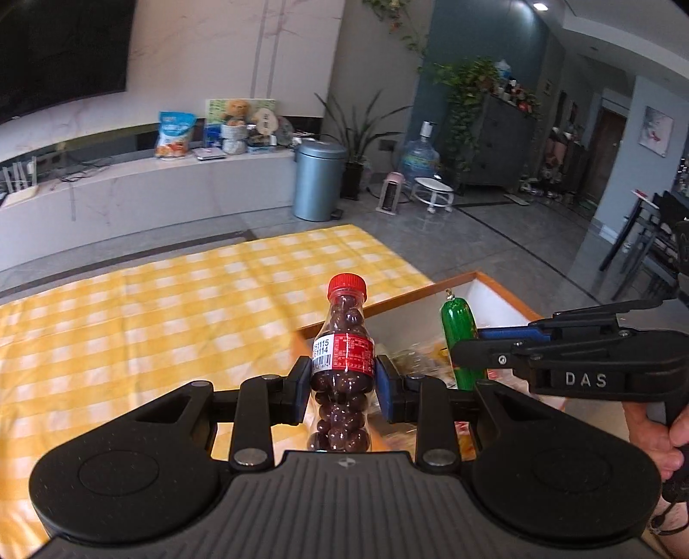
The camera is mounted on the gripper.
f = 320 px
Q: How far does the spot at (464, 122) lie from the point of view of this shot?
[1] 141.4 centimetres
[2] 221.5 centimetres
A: 2
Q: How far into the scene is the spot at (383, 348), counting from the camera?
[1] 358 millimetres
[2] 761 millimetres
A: 1
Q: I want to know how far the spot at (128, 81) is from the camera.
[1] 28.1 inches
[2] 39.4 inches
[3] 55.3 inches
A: 2
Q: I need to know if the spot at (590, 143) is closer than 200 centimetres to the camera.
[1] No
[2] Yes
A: 1
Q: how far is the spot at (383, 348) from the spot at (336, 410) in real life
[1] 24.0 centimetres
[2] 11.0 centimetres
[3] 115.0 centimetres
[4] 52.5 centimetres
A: 1
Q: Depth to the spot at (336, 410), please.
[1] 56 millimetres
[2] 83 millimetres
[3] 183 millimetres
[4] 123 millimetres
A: 4
